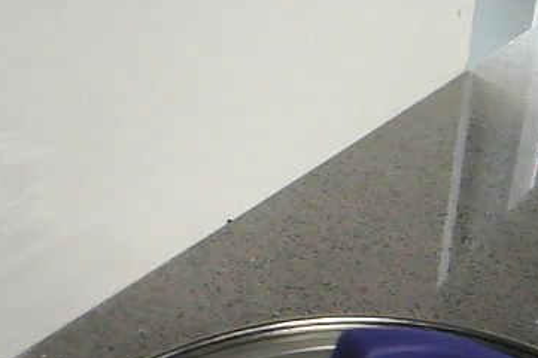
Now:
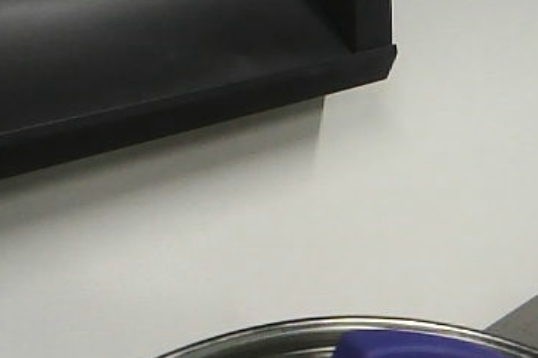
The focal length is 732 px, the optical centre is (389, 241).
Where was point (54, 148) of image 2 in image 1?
out of view
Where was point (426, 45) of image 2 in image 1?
out of view
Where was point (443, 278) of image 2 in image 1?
[311, 65]
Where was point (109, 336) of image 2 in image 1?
out of view
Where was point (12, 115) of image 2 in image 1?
out of view
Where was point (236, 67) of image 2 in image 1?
out of view
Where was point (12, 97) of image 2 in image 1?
out of view
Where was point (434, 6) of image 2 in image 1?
out of view
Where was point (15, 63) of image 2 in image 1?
out of view
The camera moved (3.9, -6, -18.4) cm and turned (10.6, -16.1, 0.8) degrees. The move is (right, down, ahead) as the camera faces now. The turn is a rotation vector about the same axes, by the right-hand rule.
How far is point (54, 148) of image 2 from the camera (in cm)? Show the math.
Match in image 1: out of view, so can't triangulate
Estimated depth ≈ 35.3 cm
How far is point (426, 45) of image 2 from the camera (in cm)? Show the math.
Match in image 1: out of view, so can't triangulate
Estimated depth ≈ 60.2 cm
